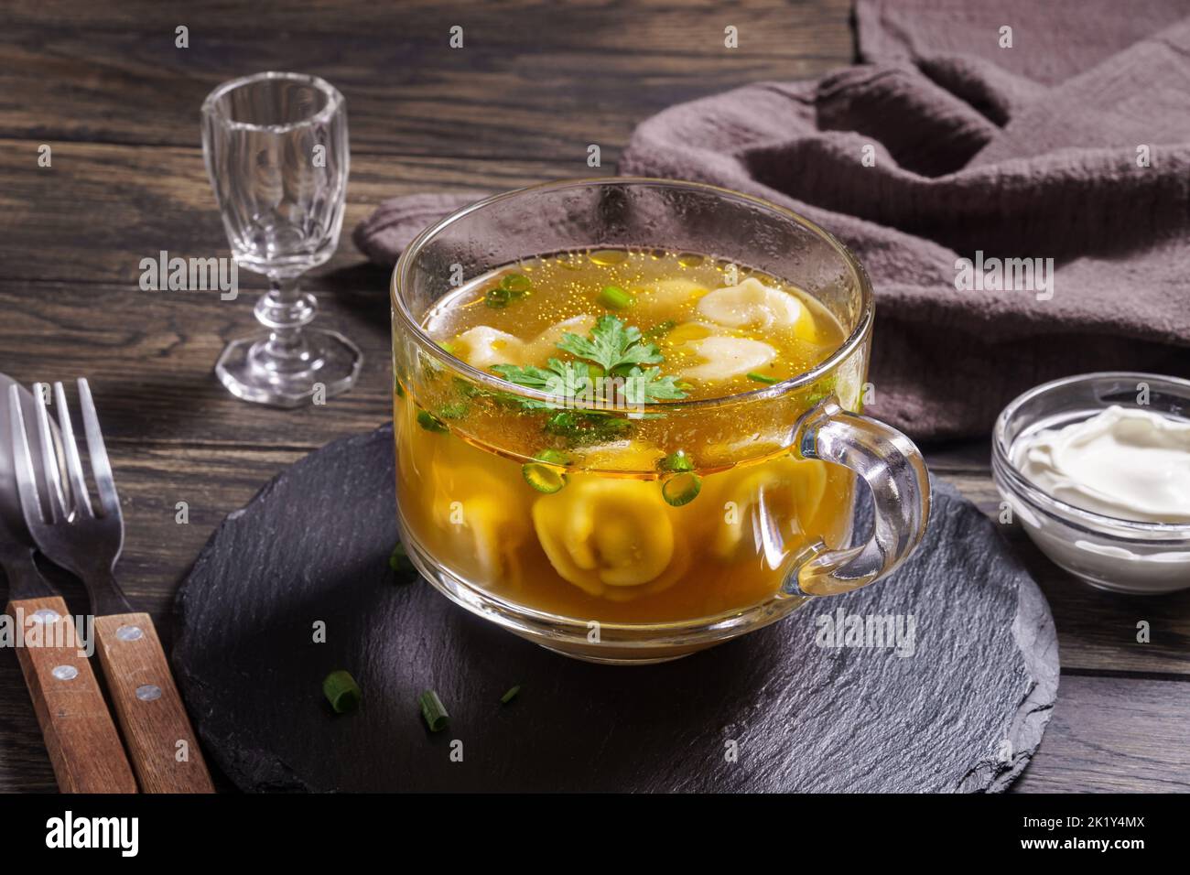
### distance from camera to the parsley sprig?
52.4 cm

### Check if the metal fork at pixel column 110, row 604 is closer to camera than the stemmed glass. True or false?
True

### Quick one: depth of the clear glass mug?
49.7 cm

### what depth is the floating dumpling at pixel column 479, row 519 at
51.5 cm

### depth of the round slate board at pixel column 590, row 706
53.6 cm

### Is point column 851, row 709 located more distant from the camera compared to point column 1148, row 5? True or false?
False

